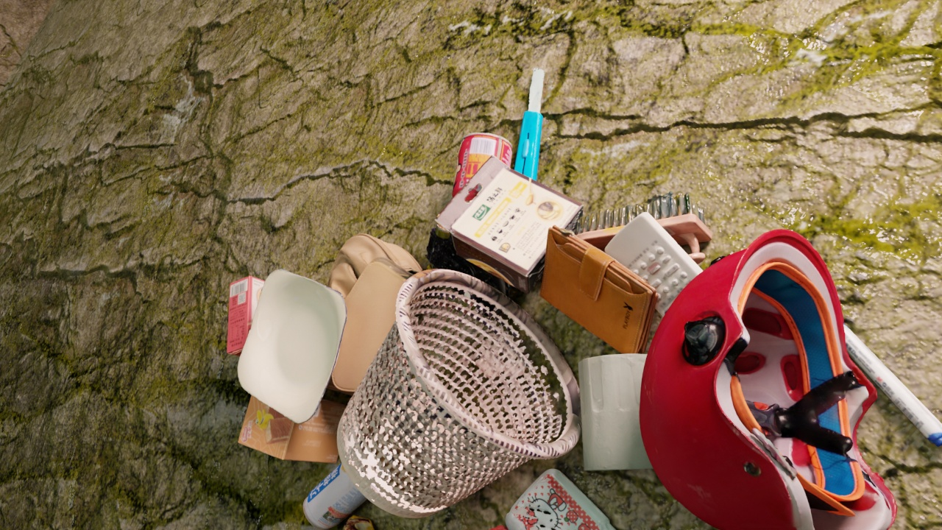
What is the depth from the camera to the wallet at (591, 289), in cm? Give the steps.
Edges: (545, 256), (650, 329)
Physical size across the line of sight ≈ 13.0 cm
Apparent size = sqrt((650 - 545)^2 + (329 - 256)^2) = 128 px
Focal length ≈ 680 px
Depth = focal length * physical size / apparent size = 680 * 13.0 / 128 = 69.1 cm
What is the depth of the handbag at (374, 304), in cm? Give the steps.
Edges: (403, 249), (330, 386)
Physical size across the line of sight ≈ 19.9 cm
Apparent size = sqrt((403 - 330)^2 + (386 - 249)^2) = 155 px
Depth = focal length * physical size / apparent size = 680 * 19.9 / 155 = 87.3 cm
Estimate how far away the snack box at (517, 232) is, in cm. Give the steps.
Edges: (438, 215), (539, 272)
Physical size across the line of sight ≈ 13.1 cm
Apparent size = sqrt((539 - 438)^2 + (272 - 215)^2) = 116 px
Depth = focal length * physical size / apparent size = 680 * 13.1 / 116 = 76.8 cm
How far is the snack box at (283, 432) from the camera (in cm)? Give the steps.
Edges: (242, 424), (336, 430)
Physical size across the line of sight ≈ 12.3 cm
Apparent size = sqrt((336 - 242)^2 + (430 - 424)^2) = 94 px
Depth = focal length * physical size / apparent size = 680 * 12.3 / 94 = 89.0 cm
